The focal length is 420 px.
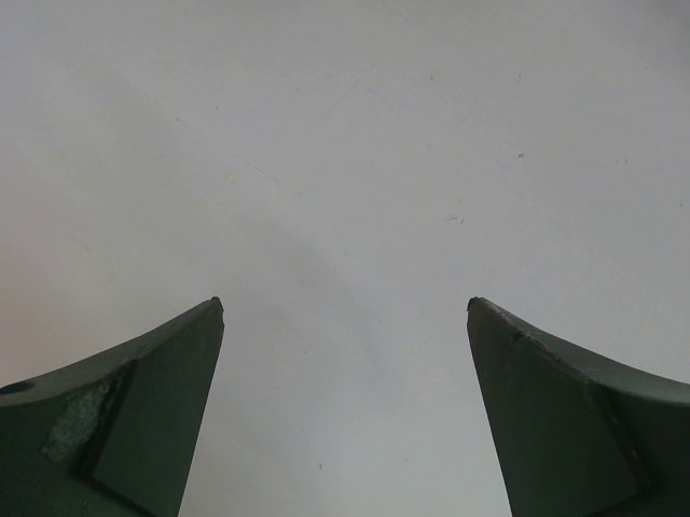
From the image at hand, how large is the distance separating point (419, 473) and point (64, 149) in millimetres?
325

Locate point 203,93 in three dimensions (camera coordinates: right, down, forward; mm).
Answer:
(-104, -121, 299)

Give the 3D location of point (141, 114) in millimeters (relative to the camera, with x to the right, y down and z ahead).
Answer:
(-146, -104, 294)

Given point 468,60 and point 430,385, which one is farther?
point 468,60

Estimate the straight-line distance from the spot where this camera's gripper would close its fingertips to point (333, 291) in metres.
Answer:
0.14

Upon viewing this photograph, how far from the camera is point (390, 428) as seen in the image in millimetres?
275

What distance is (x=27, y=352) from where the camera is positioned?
10.59 inches

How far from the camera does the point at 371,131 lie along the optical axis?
0.30 m

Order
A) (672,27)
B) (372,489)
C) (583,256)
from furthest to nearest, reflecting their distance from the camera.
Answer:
(672,27) > (583,256) > (372,489)

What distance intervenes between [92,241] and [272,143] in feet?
0.45

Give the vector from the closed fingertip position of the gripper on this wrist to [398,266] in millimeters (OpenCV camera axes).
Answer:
(36, -14, 140)

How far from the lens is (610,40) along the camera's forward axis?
0.32 m

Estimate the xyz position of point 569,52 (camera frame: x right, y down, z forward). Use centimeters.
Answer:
(16.9, -16.0, 31.8)

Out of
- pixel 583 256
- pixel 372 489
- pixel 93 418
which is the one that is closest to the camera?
pixel 93 418

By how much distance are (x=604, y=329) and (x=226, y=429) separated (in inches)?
10.42

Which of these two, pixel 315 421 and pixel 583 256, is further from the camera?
pixel 583 256

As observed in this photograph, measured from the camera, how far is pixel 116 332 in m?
0.27

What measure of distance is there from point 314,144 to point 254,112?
0.05 meters

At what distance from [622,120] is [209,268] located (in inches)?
12.63

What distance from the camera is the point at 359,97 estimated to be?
0.30 m

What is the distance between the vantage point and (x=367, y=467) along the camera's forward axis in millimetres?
271

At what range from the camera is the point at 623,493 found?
0.07 m

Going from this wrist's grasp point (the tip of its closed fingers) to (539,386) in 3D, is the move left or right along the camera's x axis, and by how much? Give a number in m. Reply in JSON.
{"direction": "right", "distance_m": 0.045}

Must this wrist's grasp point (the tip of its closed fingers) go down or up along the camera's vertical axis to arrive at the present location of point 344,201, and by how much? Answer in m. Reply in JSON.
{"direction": "up", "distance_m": 0.059}

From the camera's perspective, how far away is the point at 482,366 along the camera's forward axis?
0.447 feet

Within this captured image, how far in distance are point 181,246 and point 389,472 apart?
0.665ft

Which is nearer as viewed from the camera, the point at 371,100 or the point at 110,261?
the point at 110,261
